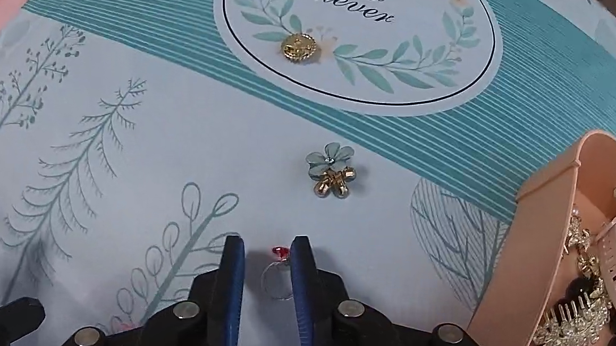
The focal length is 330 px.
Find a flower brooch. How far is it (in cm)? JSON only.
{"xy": [331, 170], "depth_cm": 14.1}
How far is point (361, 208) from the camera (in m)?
0.134
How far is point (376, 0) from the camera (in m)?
0.183
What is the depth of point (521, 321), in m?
0.074
